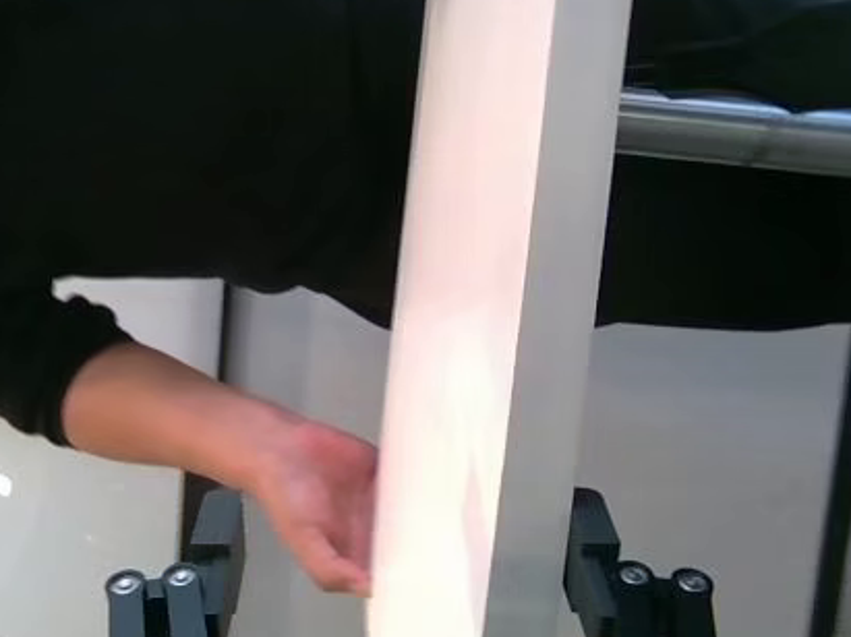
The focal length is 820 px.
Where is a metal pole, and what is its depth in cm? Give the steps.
Location: (833, 143)
Endpoints: (817, 174), (822, 112)
Apparent size = √((822 - 817)² + (174 - 112)²) = 62 px
True size ≈ 2.8 cm
Distance = focal length · true size / apparent size = 820 · 2.8 / 62 = 37.0 cm
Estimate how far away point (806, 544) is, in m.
1.293
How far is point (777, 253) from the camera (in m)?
0.643
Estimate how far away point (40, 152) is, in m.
0.560
